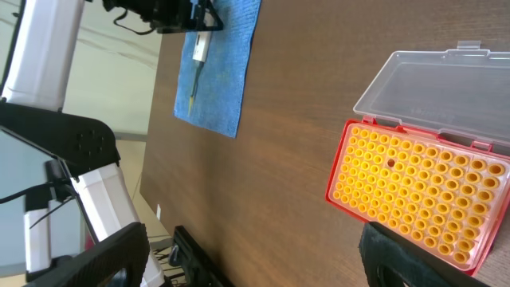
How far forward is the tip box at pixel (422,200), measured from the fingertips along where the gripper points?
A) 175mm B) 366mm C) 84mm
C) 84mm

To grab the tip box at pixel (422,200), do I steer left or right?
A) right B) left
A) right

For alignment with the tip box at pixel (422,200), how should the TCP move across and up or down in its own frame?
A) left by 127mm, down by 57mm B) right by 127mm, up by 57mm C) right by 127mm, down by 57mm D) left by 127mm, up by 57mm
C) right by 127mm, down by 57mm

